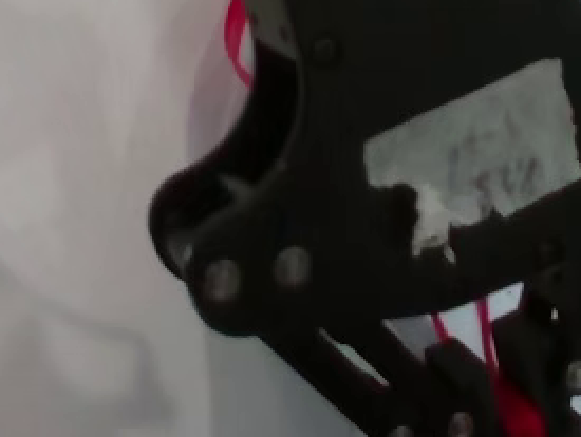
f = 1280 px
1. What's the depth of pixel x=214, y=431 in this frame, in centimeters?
Depth: 32.1 centimeters.
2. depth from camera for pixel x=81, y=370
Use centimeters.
Around 30.8 centimeters.
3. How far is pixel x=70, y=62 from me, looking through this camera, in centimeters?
34.5 centimeters or so.
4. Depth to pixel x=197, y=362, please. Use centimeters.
32.7 centimeters.
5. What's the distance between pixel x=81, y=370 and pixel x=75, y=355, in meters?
Best guess: 0.004 meters.
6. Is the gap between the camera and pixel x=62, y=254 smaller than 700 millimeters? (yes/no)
yes
